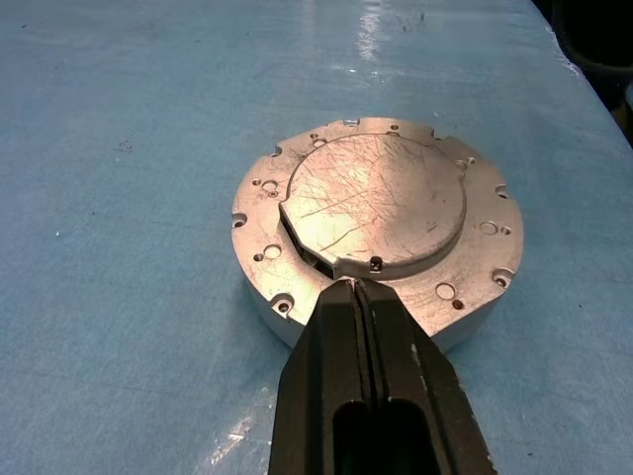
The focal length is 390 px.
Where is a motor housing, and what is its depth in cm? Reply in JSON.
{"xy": [297, 286], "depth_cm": 11.5}
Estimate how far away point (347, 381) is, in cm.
6.2
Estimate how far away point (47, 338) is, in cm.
13.7
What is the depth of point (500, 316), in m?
0.14
